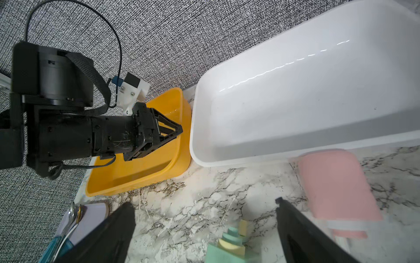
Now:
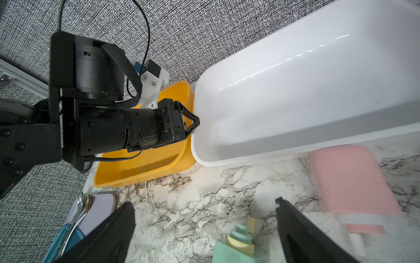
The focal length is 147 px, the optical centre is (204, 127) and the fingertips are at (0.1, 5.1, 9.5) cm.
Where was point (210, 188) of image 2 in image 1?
[203, 193]
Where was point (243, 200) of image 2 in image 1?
[236, 203]
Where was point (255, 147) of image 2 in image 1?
[252, 149]
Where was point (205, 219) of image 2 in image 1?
[198, 224]
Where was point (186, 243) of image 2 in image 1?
[179, 249]
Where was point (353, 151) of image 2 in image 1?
[339, 156]
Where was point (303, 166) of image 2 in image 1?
[291, 167]
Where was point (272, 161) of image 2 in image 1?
[262, 164]
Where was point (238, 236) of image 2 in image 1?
[229, 239]
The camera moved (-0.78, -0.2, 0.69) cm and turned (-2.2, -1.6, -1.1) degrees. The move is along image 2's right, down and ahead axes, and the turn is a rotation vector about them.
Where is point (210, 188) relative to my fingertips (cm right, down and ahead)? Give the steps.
In image 1: (203, 193)
Lens distortion: small
Without the rotation = (203, 193) rotated by (2.2, 1.6, 1.1) degrees = (206, 186)
Parallax in x = 206 - 210 = -4 px, too small to triangulate
Estimated depth: about 31.2 cm
Right of the camera: about 1.3 cm
Down from the camera: about 12.0 cm
Offset = (right, down, depth) - fingertips = (1.3, 12.0, 31.2) - (0.1, 5.1, 9.5) = (1.2, 6.9, 21.7) cm
Between the fingers? no
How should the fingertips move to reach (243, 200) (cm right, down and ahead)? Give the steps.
In image 1: (236, 203)
Lens distortion: small
Without the rotation = (236, 203) rotated by (2.2, 1.6, 1.1) degrees = (238, 197)
Parallax in x = 238 - 243 = -5 px, too small to triangulate
Estimated depth: about 26.7 cm
Right of the camera: about 7.1 cm
Down from the camera: about 12.3 cm
Offset = (right, down, depth) - fingertips = (7.1, 12.3, 26.7) - (0.1, 5.1, 9.5) = (7.0, 7.2, 17.2) cm
Between the fingers? no
